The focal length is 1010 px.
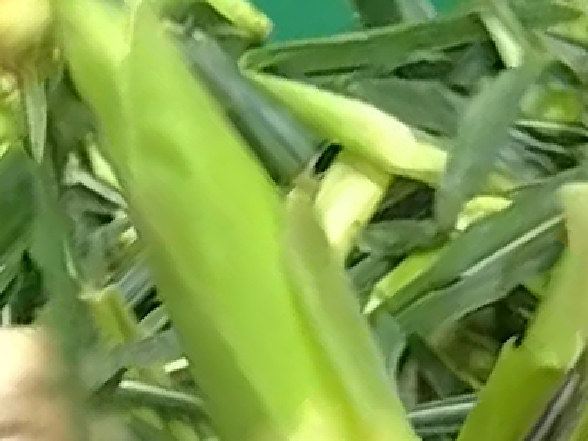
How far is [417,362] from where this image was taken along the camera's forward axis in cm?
55.2

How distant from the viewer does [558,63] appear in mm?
615

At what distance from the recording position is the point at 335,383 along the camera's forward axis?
318mm

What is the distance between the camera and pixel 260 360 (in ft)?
1.061

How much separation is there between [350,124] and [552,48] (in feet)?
0.413

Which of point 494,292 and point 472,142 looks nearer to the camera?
point 494,292

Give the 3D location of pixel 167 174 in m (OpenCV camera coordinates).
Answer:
(-0.042, -0.015, 0.333)

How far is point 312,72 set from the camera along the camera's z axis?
699 millimetres

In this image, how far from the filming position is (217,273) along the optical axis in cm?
32.9

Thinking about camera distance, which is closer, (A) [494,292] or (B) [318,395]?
(B) [318,395]

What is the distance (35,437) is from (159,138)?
131 mm

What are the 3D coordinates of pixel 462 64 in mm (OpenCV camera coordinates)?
(114, -107, 730)

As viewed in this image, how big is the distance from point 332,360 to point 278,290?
1.09 inches

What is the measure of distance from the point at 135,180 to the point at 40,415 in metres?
0.107

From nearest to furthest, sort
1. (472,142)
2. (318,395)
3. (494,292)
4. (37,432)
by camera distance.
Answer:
(318,395)
(37,432)
(494,292)
(472,142)

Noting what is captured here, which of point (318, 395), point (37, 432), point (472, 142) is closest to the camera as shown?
point (318, 395)

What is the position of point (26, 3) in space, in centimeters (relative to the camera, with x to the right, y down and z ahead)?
(-9.4, -7.7, 35.4)

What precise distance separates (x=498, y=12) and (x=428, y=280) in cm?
20.8

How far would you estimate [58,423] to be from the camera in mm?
379

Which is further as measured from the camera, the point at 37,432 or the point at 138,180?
the point at 37,432

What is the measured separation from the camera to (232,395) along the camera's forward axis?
329mm

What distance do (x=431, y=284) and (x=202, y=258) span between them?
0.738ft

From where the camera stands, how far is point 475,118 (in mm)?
605
